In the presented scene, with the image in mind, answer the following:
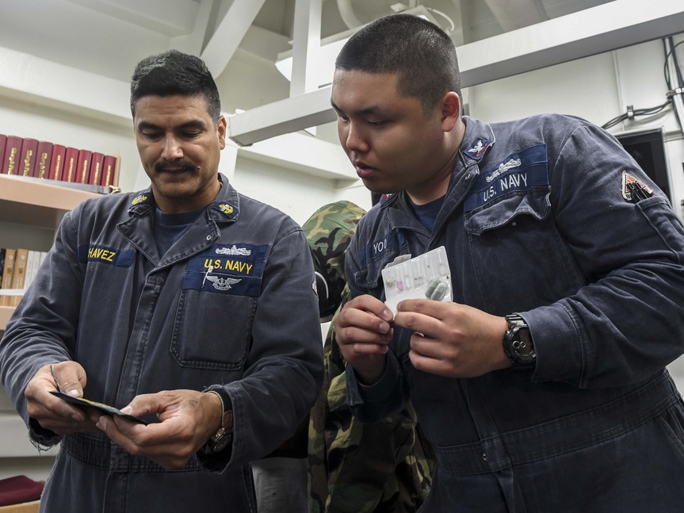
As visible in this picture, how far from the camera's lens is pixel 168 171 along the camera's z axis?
151 centimetres

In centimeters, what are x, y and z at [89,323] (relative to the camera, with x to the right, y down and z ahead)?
(-62, 16, 141)

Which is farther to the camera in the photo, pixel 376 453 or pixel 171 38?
pixel 171 38

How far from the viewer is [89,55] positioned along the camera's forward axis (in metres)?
4.21

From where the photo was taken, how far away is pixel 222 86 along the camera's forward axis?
4928 millimetres

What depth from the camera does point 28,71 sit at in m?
3.62

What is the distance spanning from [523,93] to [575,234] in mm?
3893

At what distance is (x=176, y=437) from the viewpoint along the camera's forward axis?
3.34 ft

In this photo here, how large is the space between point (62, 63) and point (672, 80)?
425 cm

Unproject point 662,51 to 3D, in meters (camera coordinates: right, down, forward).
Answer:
(2.24, -1.44, 4.03)

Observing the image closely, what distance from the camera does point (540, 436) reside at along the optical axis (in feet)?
3.18

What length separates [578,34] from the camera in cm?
220

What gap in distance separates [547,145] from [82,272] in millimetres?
1166

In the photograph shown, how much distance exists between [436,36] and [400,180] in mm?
346

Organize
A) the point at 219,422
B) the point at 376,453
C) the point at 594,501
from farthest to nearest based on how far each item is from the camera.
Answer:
the point at 376,453
the point at 219,422
the point at 594,501

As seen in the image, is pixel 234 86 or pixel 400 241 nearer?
pixel 400 241

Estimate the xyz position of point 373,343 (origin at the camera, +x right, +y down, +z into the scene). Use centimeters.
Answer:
(6, 17, 111)

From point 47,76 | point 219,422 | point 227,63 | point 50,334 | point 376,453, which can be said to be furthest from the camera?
point 227,63

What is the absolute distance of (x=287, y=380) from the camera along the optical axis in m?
1.25

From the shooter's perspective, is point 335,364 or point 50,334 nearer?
point 50,334

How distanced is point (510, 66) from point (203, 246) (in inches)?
64.3

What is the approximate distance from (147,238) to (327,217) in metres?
0.94

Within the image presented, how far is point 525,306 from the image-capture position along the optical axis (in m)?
1.04
